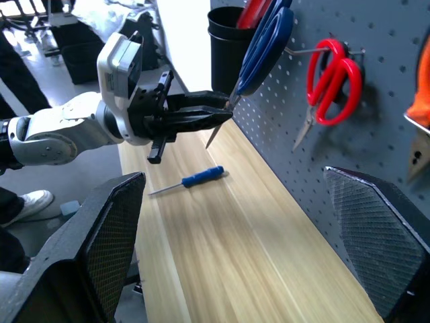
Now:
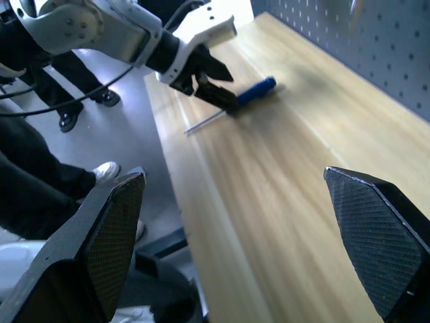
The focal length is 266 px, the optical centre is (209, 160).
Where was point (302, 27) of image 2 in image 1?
[247, 132]
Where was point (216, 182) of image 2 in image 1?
[170, 240]
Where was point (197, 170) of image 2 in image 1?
[156, 228]
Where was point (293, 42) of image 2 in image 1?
[240, 140]
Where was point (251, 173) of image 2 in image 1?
[197, 237]
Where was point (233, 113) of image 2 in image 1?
[189, 187]
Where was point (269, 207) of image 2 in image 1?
[207, 266]
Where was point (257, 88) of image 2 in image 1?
[210, 172]
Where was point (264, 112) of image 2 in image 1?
[212, 191]
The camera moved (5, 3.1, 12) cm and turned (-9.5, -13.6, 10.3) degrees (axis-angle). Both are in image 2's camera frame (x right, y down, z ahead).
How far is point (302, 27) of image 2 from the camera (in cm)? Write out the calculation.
In image 1: (247, 132)
Lens distortion: small
Corrected for the turn = (247, 132) rotated by (9.5, 13.6, -10.3) degrees = (307, 70)
Disparity in y = 70 - 27 = 43 px
Pixels from centre = 70 - 160 = -90 px
Depth = (focal length * move down - pixels from centre * move ahead) / disparity = (266 * 3.1 - (-90) * 12) / 43 = (824.6 - (-1080)) / 43 = 1904.6 / 43 = 44.3 cm
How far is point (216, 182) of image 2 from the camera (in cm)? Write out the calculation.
In image 1: (170, 240)
Lens distortion: small
Corrected for the turn = (170, 240) rotated by (9.5, 13.6, -10.3) degrees = (244, 194)
Disparity in x = 244 - 216 = 28 px
Pixels from centre = 244 - 209 = 35 px
Depth = (focal length * move right - pixels from centre * move ahead) / disparity = (266 * 5 - 35 * 12) / 28 = (1330 - 420) / 28 = 910 / 28 = 32.5 cm
